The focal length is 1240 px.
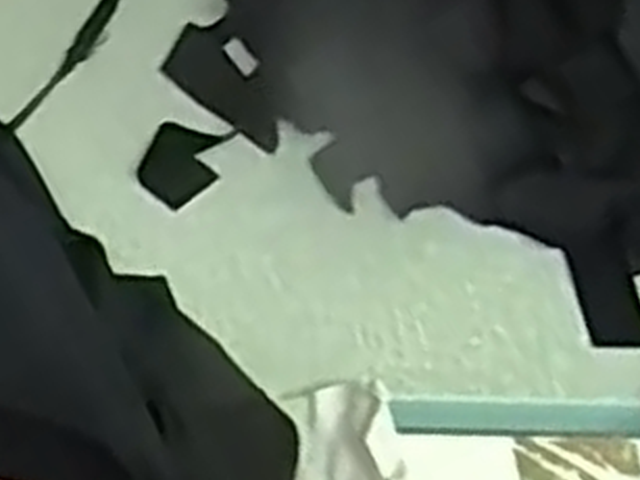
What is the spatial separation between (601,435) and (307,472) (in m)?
0.126

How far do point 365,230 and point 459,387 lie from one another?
0.092m

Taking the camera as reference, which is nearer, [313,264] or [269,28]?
[313,264]

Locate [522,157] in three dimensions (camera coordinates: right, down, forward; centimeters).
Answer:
(9.4, -4.0, 62.0)

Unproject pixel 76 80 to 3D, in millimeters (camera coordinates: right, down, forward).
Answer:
(-131, -86, 660)

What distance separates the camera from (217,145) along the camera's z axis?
2.091ft

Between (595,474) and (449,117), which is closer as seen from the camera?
(595,474)

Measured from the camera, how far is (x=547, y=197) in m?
0.626

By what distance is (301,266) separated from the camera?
1.988 ft

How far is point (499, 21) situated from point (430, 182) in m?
0.084

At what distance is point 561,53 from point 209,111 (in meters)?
0.180

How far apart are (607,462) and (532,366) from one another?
0.177 feet

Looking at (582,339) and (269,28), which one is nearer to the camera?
(582,339)

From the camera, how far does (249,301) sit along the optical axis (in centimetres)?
59.2

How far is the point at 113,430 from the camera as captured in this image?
489 mm

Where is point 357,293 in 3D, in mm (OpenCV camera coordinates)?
(16, 24, 596)

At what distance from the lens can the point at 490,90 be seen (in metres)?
0.610

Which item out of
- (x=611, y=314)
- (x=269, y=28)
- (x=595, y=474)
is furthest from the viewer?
(x=269, y=28)

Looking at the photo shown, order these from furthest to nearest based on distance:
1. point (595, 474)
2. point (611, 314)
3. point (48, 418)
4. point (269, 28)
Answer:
point (269, 28), point (611, 314), point (595, 474), point (48, 418)

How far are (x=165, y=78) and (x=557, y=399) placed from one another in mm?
259

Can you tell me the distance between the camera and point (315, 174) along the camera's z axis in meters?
0.637

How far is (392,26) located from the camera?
2.072ft

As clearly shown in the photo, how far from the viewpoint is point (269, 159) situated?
638 millimetres
